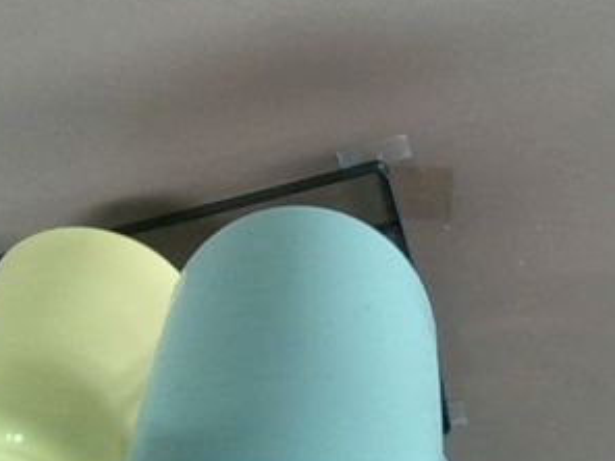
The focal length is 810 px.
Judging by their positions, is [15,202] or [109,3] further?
[15,202]

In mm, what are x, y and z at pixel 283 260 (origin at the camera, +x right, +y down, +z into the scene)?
(-5, 6, 176)

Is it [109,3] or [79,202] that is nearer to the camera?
[109,3]

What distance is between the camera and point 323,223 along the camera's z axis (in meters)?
0.190

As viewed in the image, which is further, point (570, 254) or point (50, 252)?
point (570, 254)

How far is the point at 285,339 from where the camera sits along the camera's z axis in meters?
0.151

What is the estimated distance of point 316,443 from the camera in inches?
5.02

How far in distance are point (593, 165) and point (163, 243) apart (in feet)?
0.614

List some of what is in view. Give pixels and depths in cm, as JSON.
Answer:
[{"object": "mint cup", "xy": [285, 403], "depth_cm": 13.5}]

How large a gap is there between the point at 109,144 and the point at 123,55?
3.9 cm

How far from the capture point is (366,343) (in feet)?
0.510

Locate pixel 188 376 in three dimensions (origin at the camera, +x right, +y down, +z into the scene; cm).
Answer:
(-2.2, 2.7, 14.8)

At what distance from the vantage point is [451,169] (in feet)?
1.106

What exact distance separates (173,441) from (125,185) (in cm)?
22.8

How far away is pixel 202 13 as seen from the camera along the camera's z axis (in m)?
0.321

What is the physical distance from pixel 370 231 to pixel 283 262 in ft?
0.091

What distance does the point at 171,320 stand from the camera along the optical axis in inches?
6.97

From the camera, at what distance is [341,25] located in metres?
0.320
